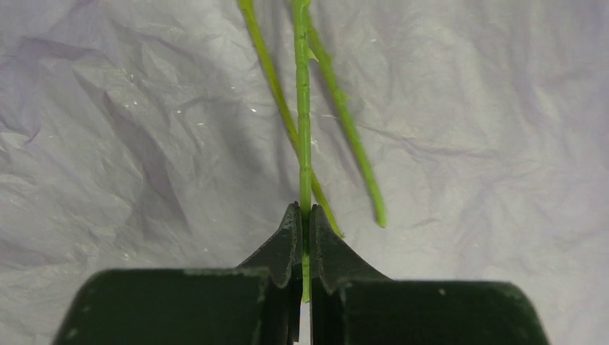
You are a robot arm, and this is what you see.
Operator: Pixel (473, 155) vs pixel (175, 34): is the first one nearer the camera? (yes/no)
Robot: No.
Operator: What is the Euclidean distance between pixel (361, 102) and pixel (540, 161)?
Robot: 10.9 cm.
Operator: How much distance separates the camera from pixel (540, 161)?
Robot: 16.9 cm.
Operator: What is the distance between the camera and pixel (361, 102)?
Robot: 14.4 cm.
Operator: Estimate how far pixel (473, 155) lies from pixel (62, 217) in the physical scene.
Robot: 19.0 cm.
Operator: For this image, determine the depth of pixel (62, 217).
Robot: 12.2 cm.
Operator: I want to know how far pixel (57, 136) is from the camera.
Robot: 11.9 cm.
